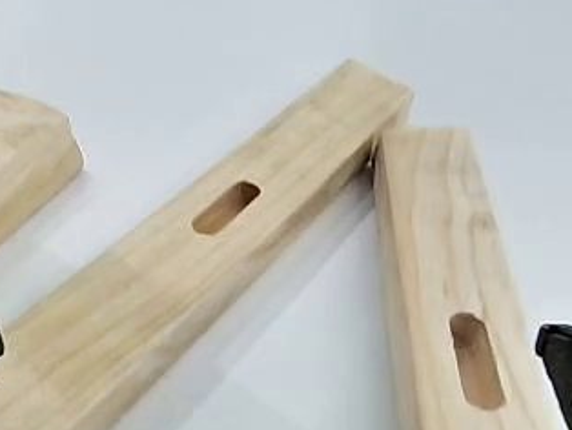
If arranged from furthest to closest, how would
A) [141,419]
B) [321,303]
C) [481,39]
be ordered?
[481,39]
[321,303]
[141,419]

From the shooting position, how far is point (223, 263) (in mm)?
168

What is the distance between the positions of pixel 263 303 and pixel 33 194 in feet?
0.30

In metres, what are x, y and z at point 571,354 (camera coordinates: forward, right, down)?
(0.087, 0.046, 0.022)

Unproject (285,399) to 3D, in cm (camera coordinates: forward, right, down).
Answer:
(15.3, 0.0, 5.3)

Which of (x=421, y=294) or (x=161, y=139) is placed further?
(x=161, y=139)

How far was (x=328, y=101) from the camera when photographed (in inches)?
9.01

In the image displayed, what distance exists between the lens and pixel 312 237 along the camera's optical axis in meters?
0.20

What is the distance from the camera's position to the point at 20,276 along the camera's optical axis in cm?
18.0

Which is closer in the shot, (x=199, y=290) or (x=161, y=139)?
(x=199, y=290)

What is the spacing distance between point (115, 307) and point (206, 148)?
0.10 metres

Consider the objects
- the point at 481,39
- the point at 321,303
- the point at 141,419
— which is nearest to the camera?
the point at 141,419

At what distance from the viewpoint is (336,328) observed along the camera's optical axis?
0.563 ft

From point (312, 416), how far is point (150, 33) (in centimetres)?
22.4

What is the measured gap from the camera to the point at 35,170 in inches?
7.63

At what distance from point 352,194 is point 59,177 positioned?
11.0 cm

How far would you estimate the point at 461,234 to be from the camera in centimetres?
18.0

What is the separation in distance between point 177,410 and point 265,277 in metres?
0.06

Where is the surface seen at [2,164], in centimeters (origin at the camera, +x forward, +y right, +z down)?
(18.4, -9.2, -1.6)

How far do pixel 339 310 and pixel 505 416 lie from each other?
0.197 feet

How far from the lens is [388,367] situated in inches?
6.44

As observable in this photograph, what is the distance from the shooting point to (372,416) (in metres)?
0.15
